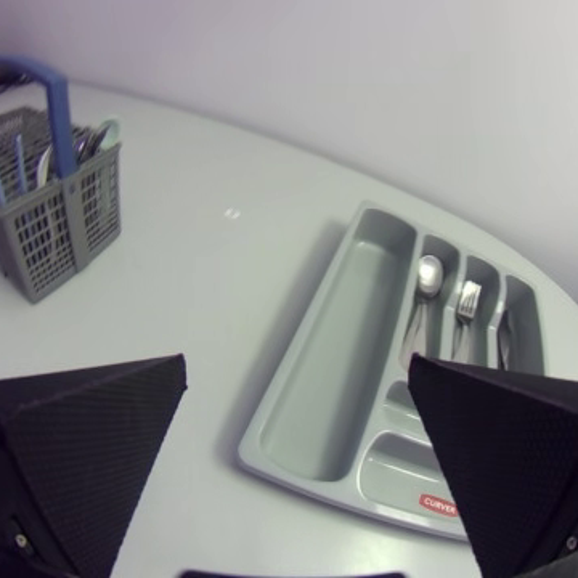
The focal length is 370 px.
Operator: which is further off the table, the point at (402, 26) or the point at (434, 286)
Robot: the point at (402, 26)
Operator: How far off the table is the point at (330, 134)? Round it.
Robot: 5 centimetres
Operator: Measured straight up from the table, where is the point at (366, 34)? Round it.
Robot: 25 centimetres
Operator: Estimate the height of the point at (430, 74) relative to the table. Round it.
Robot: 22 centimetres
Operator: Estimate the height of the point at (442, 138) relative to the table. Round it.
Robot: 12 centimetres
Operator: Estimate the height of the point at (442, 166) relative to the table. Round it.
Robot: 7 centimetres
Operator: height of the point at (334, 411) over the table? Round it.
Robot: 0 centimetres
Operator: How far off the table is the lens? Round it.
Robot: 29 centimetres
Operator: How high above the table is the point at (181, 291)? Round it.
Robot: 0 centimetres
